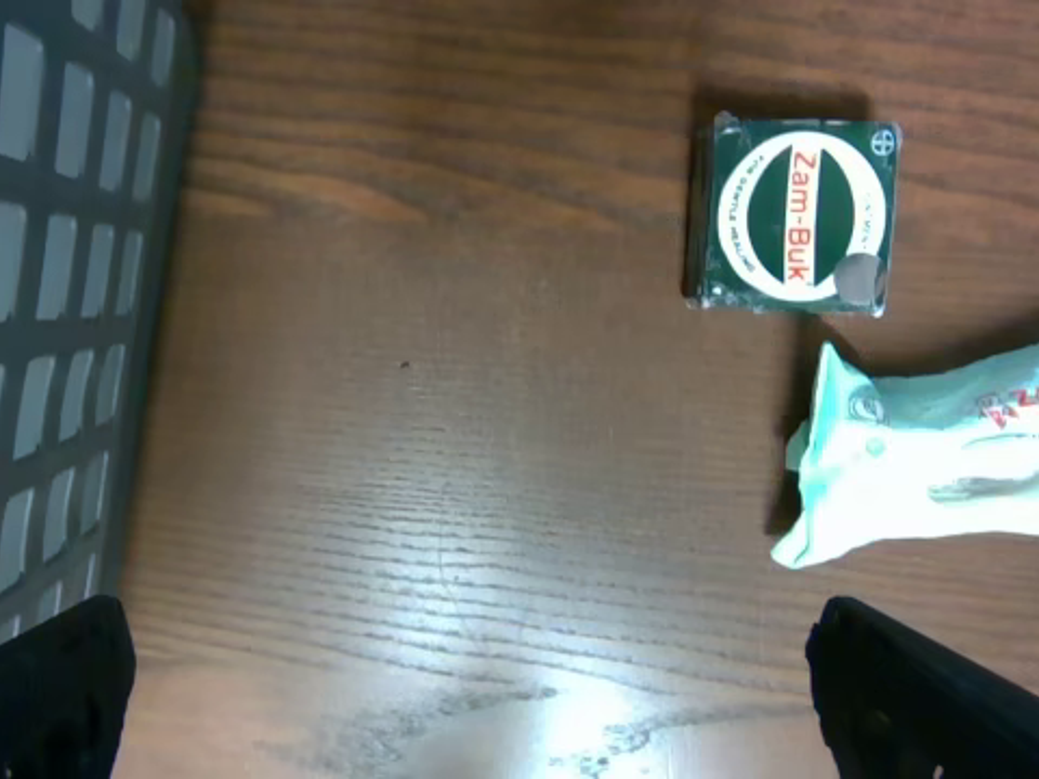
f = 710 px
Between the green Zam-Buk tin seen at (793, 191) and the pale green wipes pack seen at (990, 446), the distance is 0.104 m.
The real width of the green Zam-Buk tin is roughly 0.065 m.
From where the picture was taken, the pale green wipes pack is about 0.225 m away.
